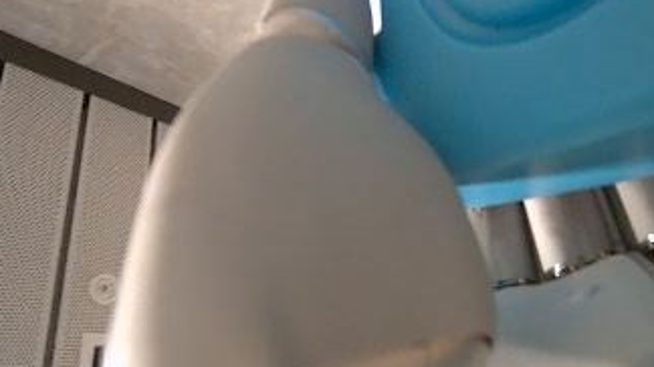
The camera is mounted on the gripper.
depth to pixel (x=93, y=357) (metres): 1.23
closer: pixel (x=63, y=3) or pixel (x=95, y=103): pixel (x=63, y=3)
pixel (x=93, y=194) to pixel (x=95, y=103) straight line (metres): 0.24
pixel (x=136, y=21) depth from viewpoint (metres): 1.28
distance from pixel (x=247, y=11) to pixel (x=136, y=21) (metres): 0.28
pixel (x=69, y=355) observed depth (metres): 1.19
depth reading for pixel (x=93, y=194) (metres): 1.33
